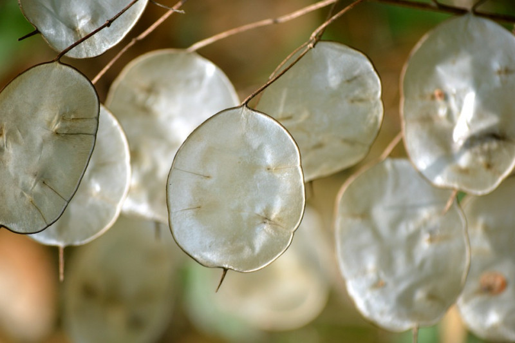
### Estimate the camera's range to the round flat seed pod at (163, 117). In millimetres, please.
The camera is separated from the round flat seed pod at (163, 117) by 216 mm.

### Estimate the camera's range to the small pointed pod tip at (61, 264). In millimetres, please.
The camera is separated from the small pointed pod tip at (61, 264) by 199 mm.

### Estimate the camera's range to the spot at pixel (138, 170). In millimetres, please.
The camera is separated from the spot at pixel (138, 170) by 220 mm.

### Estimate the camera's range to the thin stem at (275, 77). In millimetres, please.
The camera is separated from the thin stem at (275, 77) by 178 mm.

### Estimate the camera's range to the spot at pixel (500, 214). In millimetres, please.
The camera is separated from the spot at pixel (500, 214) by 223 mm.

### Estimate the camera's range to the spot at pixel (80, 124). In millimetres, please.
The camera is separated from the spot at pixel (80, 124) by 174 mm.

